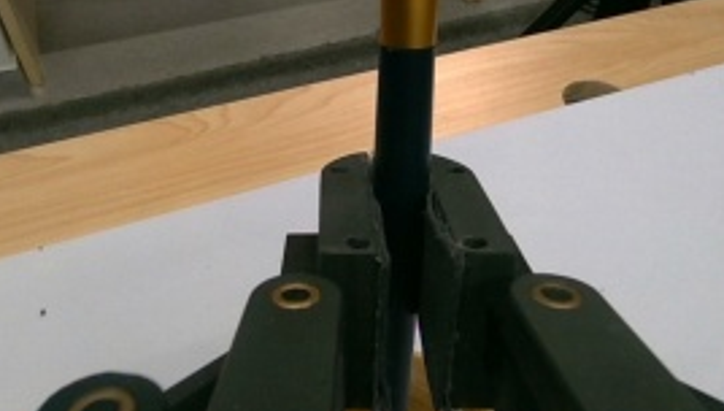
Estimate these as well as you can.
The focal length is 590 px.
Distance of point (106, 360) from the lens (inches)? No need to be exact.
9 in or so.

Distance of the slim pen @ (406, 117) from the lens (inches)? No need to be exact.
3 in or so.

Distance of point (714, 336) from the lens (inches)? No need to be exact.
10 in or so.

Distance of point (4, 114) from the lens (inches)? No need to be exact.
47 in or so.

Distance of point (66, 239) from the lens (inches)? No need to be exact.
11 in or so.

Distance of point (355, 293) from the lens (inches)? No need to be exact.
3 in or so.

